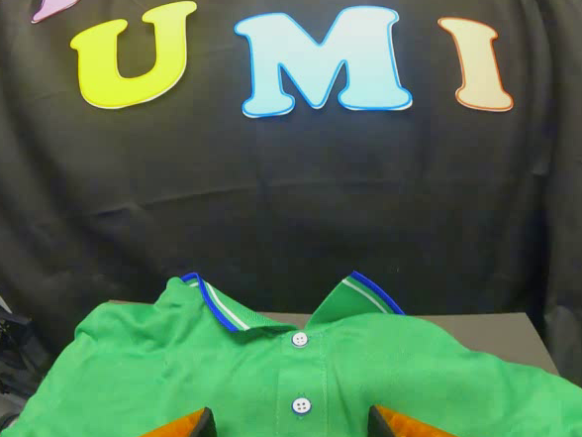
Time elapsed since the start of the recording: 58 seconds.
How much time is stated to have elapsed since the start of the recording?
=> 58 seconds
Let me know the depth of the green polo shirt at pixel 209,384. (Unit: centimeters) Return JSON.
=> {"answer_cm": 15.3}
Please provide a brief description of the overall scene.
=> A green collared garment with blue and white trim is spread out in the foreground, with two orange and black gripper fingers at the lower edge of the view. Behind it hangs a dark fabric backdrop decorated with large, colourful letters.
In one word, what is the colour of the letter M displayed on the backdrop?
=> Blue
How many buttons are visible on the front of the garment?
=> Two buttons
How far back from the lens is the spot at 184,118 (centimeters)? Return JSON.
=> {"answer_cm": 68.0}
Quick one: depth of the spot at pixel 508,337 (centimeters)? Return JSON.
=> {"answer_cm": 19.8}
